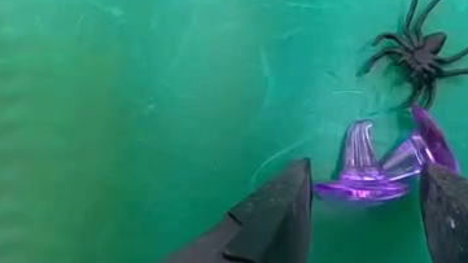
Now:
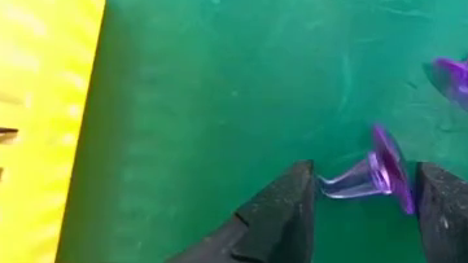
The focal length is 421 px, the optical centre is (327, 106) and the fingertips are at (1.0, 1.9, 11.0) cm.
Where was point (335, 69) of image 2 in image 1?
[254, 66]
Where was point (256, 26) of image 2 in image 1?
[165, 33]
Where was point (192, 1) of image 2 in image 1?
[88, 14]
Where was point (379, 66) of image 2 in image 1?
[297, 60]
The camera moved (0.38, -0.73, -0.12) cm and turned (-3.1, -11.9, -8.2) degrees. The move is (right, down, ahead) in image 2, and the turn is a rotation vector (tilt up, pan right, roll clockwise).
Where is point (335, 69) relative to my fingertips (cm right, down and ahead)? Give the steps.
Match in image 1: (254, 66)
Lens distortion: small
With the camera's turn undone = (254, 66) rotated by (3.1, 11.9, 8.2) degrees = (350, 40)
Shift in y = 40 - 69 = -29 px
Pixels from centre = 40 - 106 = -66 px
Depth = (focal length * move down - pixels from centre * move ahead) / shift = (421 * (-0.73) - (-66) * (-0.12)) / (-29) = (-307.33 - 7.92) / (-29) = -315.25 / (-29) = 10.9 cm
Right of the camera = (x - centre x) * depth / focal length = (335 - 327) * 10.9 / 421 = 0.2 cm
Down from the camera = (y - centre y) * depth / focal length = (69 - 106) * 10.9 / 421 = -1.0 cm
From the fingertips = (right, down, depth) - fingertips = (0.2, -1.0, 10.9) - (1.0, 1.9, 11.0) = (-0.8, -2.9, -0.1) cm
Between the fingers? no
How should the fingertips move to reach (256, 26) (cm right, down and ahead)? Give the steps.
Match in image 1: (165, 33)
Lens distortion: small
With the camera's turn undone = (165, 33) rotated by (3.1, 11.9, 8.2) degrees = (271, -2)
Shift in y = -2 - 26 = -28 px
Pixels from centre = -2 - 106 = -108 px
Depth = (focal length * move down - pixels from centre * move ahead) / shift = (421 * (-0.73) - (-108) * (-0.12)) / (-28) = (-307.33 - 12.96) / (-28) = -320.29 / (-28) = 11.4 cm
Right of the camera = (x - centre x) * depth / focal length = (256 - 327) * 11.4 / 421 = -1.9 cm
Down from the camera = (y - centre y) * depth / focal length = (26 - 106) * 11.4 / 421 = -2.2 cm
From the fingertips = (right, down, depth) - fingertips = (-1.9, -2.2, 11.4) - (1.0, 1.9, 11.0) = (-2.9, -4.1, 0.4) cm
Between the fingers? no
